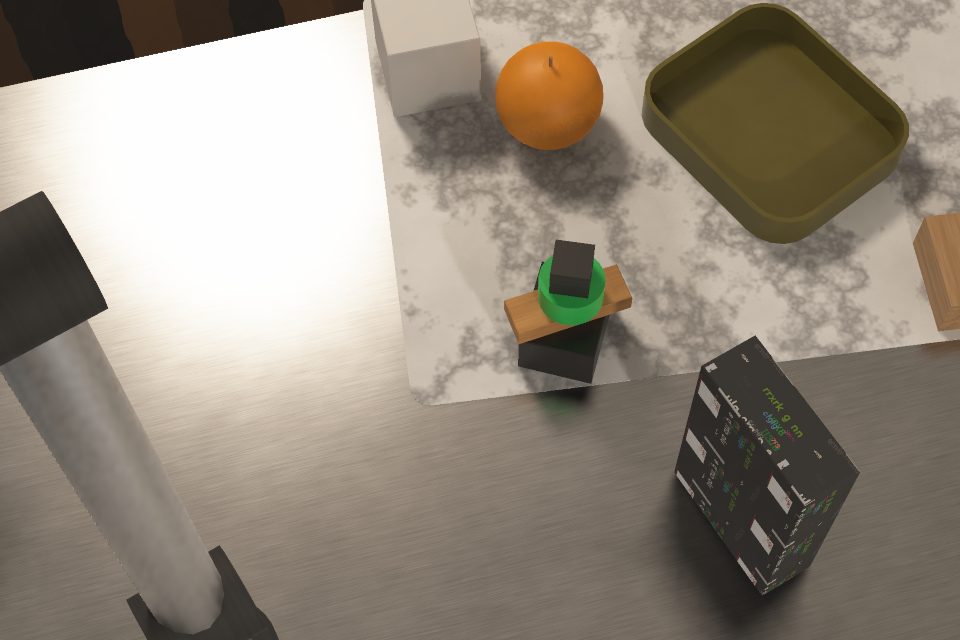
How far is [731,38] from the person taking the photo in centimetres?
123.5

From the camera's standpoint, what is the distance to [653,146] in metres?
1.195

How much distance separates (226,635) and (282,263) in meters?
0.337

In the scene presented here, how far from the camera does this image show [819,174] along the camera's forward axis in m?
1.178

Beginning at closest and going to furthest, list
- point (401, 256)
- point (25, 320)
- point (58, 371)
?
point (25, 320), point (58, 371), point (401, 256)

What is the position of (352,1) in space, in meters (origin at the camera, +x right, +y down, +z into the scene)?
(-0.136, -0.340, 1.697)

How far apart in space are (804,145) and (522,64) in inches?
8.79

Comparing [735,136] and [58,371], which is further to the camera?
[735,136]

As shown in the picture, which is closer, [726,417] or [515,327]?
[726,417]

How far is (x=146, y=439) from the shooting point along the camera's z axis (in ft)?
2.509

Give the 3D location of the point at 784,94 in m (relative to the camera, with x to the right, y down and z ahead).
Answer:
(0.232, -0.172, 1.212)

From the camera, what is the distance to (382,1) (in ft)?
3.817

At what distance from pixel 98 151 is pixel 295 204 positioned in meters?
0.159

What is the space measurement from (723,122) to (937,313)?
0.710 feet

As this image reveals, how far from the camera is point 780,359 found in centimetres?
111.2

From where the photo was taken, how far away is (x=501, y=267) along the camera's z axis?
1.148m

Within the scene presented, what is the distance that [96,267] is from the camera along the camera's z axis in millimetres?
1153
